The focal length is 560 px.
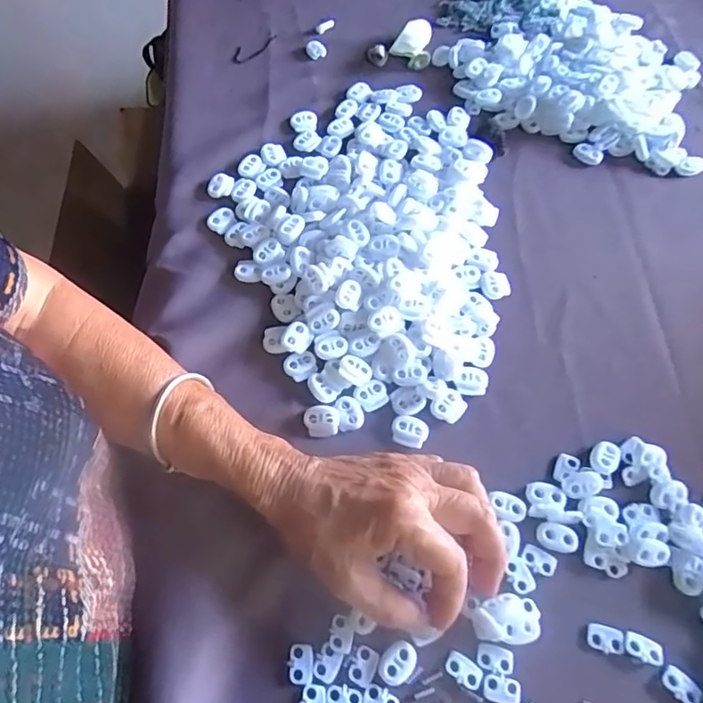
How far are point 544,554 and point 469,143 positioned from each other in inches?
12.14

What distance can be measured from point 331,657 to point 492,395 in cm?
18.6

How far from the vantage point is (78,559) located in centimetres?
26.0

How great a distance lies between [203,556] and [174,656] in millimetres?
52

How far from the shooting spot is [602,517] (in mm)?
357

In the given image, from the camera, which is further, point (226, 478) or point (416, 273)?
point (416, 273)

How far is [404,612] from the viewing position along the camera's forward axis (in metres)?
0.304

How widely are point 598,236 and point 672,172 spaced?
96mm

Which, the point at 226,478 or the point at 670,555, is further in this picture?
the point at 670,555

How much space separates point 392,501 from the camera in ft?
0.965

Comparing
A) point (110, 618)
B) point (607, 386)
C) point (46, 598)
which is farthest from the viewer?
point (607, 386)

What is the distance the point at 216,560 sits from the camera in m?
0.320

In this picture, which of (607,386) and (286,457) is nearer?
(286,457)

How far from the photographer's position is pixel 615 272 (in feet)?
1.430

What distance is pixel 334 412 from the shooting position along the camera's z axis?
1.191 ft

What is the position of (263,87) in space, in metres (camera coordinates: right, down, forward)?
(-0.082, -0.238, 0.484)

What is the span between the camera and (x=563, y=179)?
470 mm

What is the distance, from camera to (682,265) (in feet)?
1.449

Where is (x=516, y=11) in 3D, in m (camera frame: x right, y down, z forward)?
(0.149, -0.321, 0.538)

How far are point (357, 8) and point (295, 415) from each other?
0.422 metres

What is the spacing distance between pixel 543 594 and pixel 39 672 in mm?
262

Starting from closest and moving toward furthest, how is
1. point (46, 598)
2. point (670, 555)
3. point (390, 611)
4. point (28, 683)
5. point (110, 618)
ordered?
point (28, 683)
point (46, 598)
point (110, 618)
point (390, 611)
point (670, 555)

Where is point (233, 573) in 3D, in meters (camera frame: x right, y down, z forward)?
(-0.070, 0.126, 0.319)
